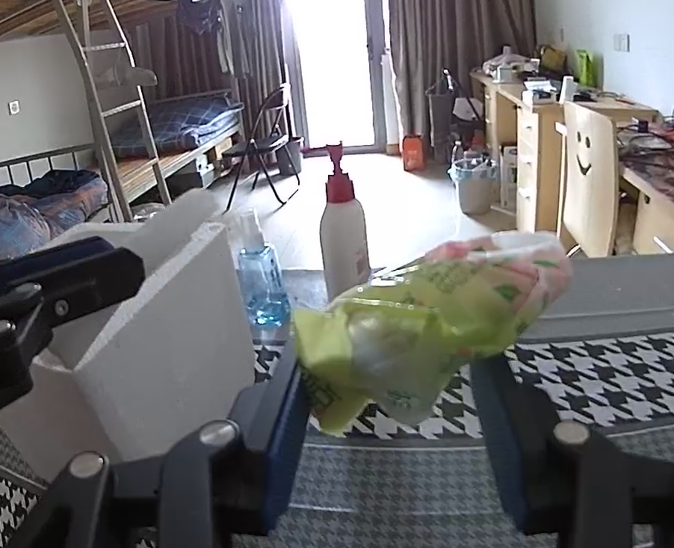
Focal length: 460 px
distance camera the spot at pixel (294, 173)
A) 345.1 cm
B) 182.6 cm
=> A
distance camera the spot at pixel (349, 253)
A) 19.6 cm
B) 28.1 cm
C) 13.7 cm
D) 40.3 cm
=> D
distance camera the spot at pixel (222, 227)
A) 15.3 cm
B) 33.5 cm
=> B
distance camera the spot at pixel (382, 84)
A) 1707.9 cm
B) 793.9 cm
C) 369.0 cm
D) 171.5 cm
=> C
